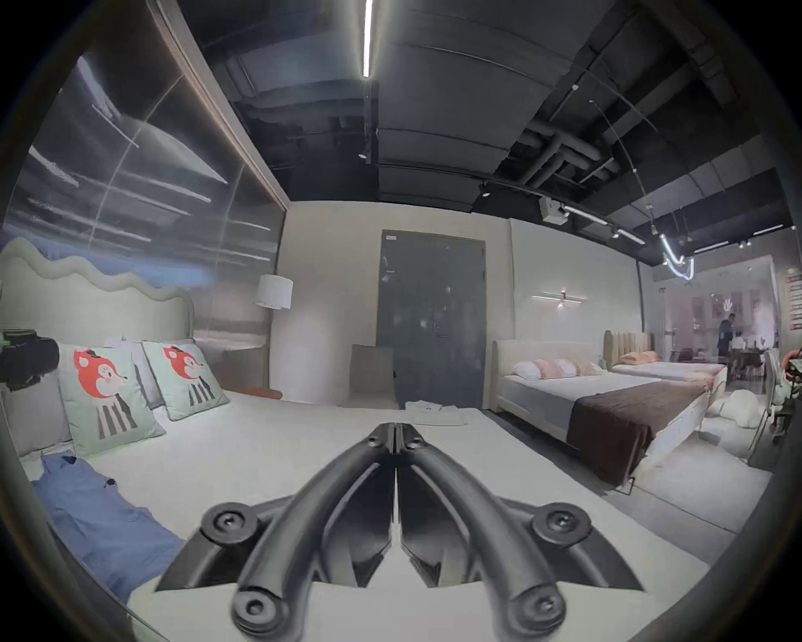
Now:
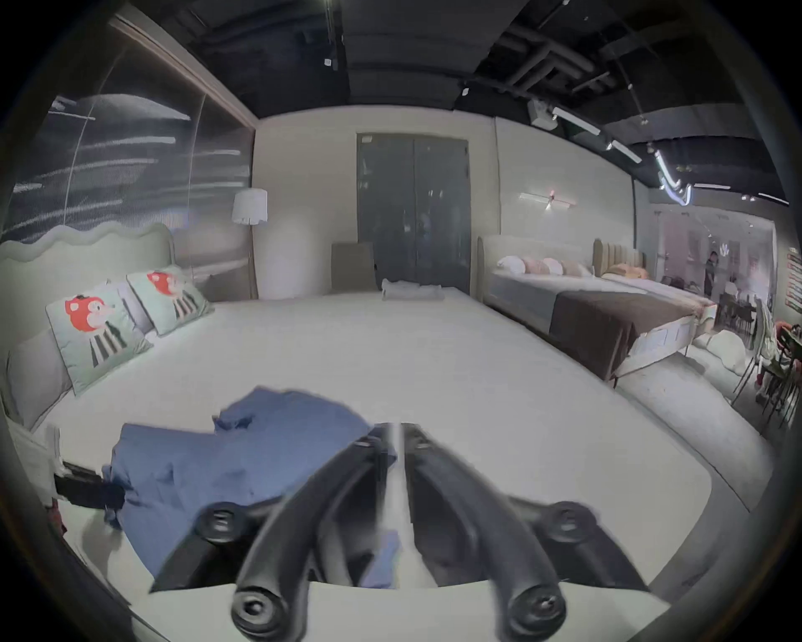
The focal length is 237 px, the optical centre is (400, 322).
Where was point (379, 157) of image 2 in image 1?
[402, 256]
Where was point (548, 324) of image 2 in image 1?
[565, 432]
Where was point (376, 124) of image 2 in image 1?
[401, 223]
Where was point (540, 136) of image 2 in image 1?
[551, 233]
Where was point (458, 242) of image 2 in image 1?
[473, 345]
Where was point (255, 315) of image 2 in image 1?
[274, 422]
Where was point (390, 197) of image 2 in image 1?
[410, 298]
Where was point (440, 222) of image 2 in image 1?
[457, 326]
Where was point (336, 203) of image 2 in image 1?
[357, 300]
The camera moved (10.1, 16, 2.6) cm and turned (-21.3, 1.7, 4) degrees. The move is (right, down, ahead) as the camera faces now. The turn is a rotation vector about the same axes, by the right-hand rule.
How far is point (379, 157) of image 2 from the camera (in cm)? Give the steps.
In image 1: (402, 256)
Lens distortion: too large to triangulate
Depth ~ 246.0 cm
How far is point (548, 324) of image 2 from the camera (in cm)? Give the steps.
In image 1: (565, 432)
Lens distortion: too large to triangulate
Depth ~ 166.5 cm
